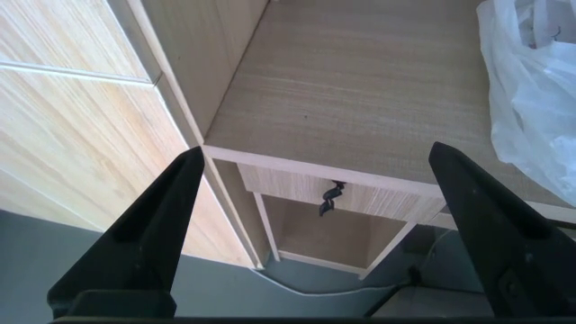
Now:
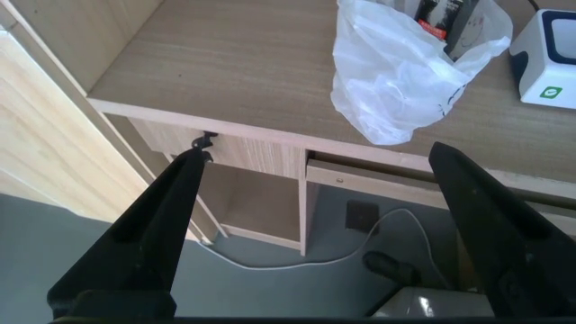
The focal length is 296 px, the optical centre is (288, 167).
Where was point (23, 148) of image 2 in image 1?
[96, 187]
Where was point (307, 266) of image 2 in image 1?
[365, 292]
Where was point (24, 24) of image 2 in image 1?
[168, 74]
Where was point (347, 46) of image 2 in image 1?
[536, 93]
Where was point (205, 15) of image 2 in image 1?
[310, 43]
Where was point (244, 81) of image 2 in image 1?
[381, 124]
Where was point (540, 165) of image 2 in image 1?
out of view
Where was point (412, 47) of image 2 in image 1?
out of view
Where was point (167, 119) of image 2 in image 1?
[301, 169]
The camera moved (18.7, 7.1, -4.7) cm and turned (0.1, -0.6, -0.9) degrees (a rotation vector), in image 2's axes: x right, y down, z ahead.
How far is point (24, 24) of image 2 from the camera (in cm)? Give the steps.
Same point in image 1: (168, 74)
Lens distortion: small
Without the rotation = (168, 74) rotated by (-0.1, 0.6, 0.9) degrees = (173, 73)
Shift in x = 173 - 24 = 149 px
Pixels from centre = 173 - 288 = -115 px
Depth = (focal length · move right - pixels from centre · move ahead) / shift = (296 · 18.7 - (-115) · (-4.7)) / 149 = (5535.2 - 540.5) / 149 = 4994.7 / 149 = 33.5 cm
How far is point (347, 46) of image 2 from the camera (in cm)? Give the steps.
Same point in image 1: (536, 93)
Lens distortion: small
Without the rotation = (536, 93) rotated by (-0.1, 0.6, 0.9) degrees = (542, 97)
Shift in x = 542 - 347 = 195 px
Pixels from centre = 542 - 288 = 254 px
Depth = (focal length · move right - pixels from centre · move ahead) / shift = (296 · 18.7 - 254 · (-4.7)) / 195 = (5535.2 - (-1193.8)) / 195 = 6729 / 195 = 34.5 cm
